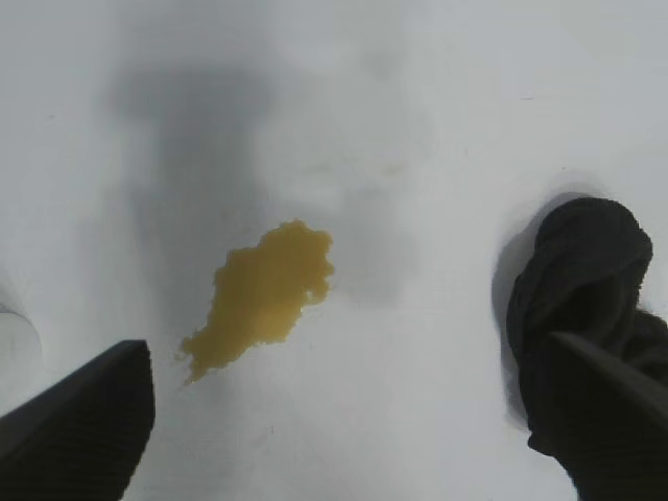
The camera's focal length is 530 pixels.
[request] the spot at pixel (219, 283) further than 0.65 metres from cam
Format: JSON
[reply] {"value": false}
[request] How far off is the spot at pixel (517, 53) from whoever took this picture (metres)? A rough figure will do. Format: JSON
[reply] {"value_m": 0.27}
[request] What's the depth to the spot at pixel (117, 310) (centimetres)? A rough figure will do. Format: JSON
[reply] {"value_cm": 33}
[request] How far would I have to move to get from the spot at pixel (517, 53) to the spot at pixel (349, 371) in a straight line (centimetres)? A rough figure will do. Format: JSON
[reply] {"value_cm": 19}
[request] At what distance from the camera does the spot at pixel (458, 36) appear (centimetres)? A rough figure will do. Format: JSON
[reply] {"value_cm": 28}
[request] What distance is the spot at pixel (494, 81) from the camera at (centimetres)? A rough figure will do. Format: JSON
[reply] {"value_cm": 27}
